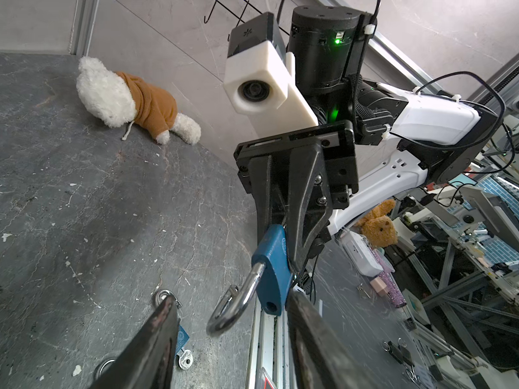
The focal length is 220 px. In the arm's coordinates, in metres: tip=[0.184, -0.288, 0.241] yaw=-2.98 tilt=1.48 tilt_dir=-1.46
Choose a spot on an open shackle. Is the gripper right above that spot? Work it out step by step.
Open shackle: at (246, 291)
Going straight down, the gripper lands at: (232, 310)
Error right in the image ≈ 0.005 m
Error up in the image ≈ 0.008 m
Image right, in the arm's axes = (cos(yaw), sin(yaw)) = (cos(-2.98), sin(-2.98)) = (-0.987, -0.161)
Image up, in the arm's axes = (-sin(yaw), cos(yaw)) = (0.161, -0.987)
Move = error right × image right + error up × image up = 0.005 × (-0.987, -0.161) + 0.008 × (0.161, -0.987) = (-0.004, -0.009) m
Goal = tip + move = (0.184, -0.288) + (-0.004, -0.009) = (0.180, -0.297) m
Distance to move = √((-0.004)² + (-0.009)²) = 0.010 m
Lined up (within 0.02 m)? 0.010 < 0.02, so yes
